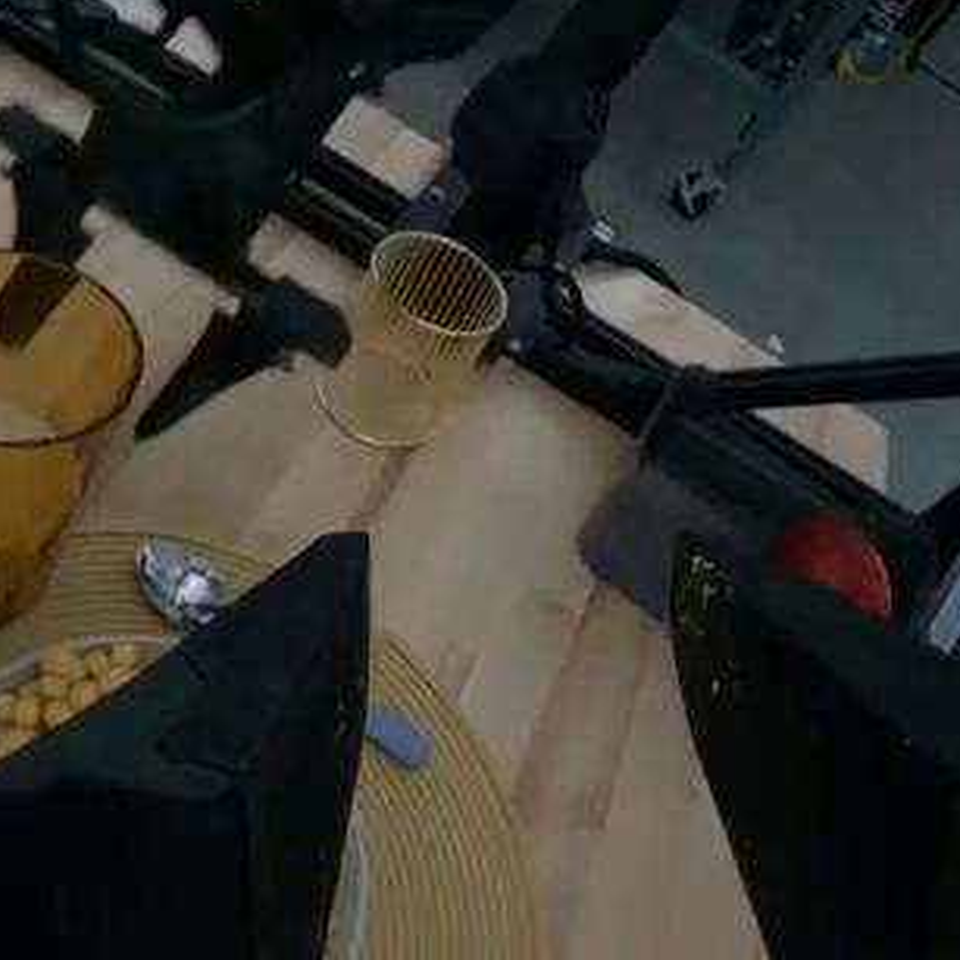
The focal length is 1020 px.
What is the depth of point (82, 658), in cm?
38.5
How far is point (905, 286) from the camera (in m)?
2.851
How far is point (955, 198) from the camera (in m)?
3.403
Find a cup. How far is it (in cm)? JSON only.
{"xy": [429, 289], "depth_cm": 59.6}
